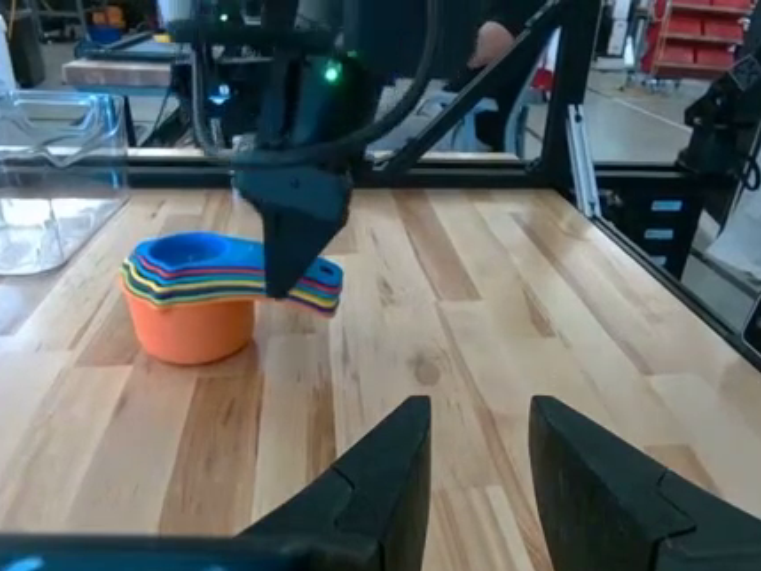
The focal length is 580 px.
How far are the fingers' ends from the orange cup? (Unit: centimeters)
Around 31.4 cm
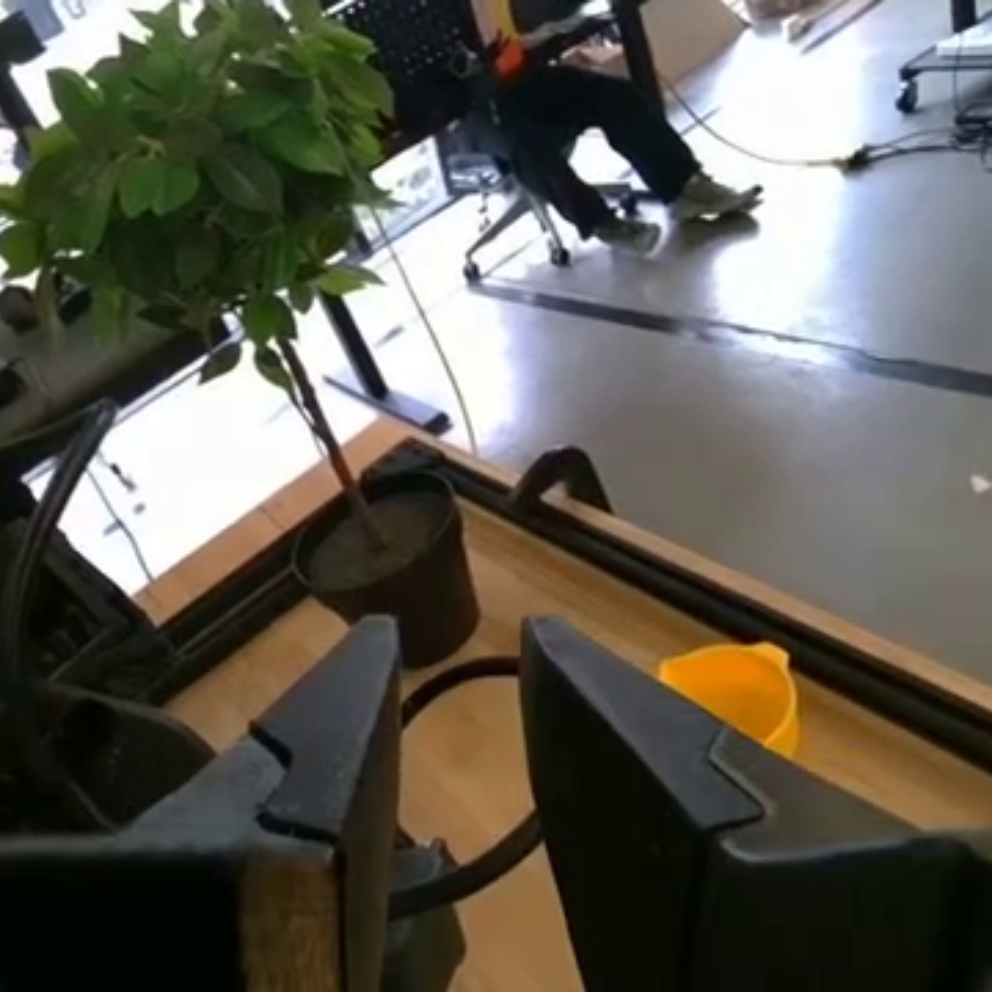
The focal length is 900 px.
How far are the fingers' ends from the yellow cup? (Unit: centimeters)
Around 41.7 cm
